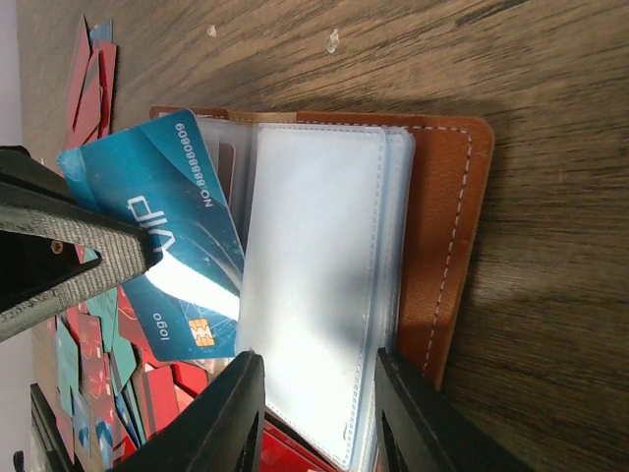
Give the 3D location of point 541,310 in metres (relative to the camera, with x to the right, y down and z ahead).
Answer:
(0.046, 0.015, 0.076)

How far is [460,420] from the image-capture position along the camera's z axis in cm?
6.1

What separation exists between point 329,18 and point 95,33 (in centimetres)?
25.4

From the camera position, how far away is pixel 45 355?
20.16 inches

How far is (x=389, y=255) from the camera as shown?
0.096m

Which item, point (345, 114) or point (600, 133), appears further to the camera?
point (345, 114)

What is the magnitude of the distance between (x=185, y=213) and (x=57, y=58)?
0.379m

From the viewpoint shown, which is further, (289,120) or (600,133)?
(289,120)

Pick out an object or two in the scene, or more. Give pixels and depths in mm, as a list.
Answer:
- blue card (168, 226): 129 mm

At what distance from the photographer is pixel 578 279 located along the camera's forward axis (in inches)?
2.80

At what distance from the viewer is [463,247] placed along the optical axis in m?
0.084

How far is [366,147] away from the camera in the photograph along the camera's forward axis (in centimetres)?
9.8

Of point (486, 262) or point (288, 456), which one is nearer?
point (486, 262)

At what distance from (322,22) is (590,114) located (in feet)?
0.260

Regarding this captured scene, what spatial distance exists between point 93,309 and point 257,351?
0.781 feet

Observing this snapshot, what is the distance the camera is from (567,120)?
0.071m

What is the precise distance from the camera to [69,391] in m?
0.402

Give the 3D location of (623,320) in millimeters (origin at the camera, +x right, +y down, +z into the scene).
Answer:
(55, 15, 67)
